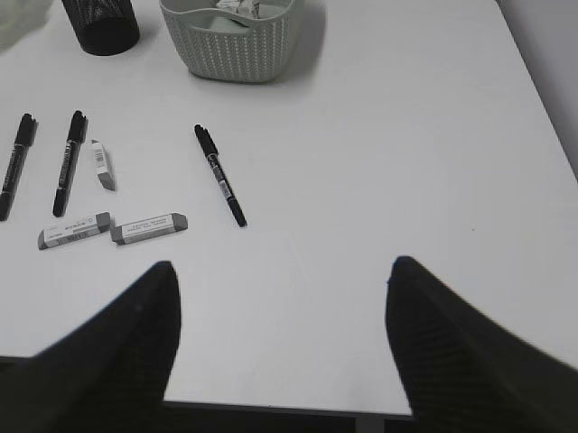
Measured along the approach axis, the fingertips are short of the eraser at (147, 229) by twenty-five centimetres.
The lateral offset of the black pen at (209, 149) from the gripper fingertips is seven centimetres left.
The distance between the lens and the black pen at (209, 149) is forty-five centimetres.
